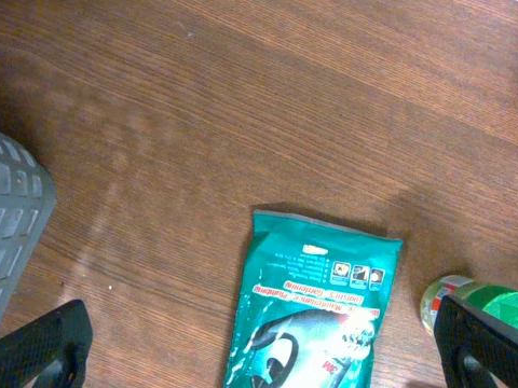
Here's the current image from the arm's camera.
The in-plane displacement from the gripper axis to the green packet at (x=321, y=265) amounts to 0.050 m to the right and 0.122 m down.
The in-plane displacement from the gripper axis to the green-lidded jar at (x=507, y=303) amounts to 0.179 m to the right and 0.113 m down.
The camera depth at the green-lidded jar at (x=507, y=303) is 0.256 m.
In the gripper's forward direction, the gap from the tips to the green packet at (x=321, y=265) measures 0.182 m.
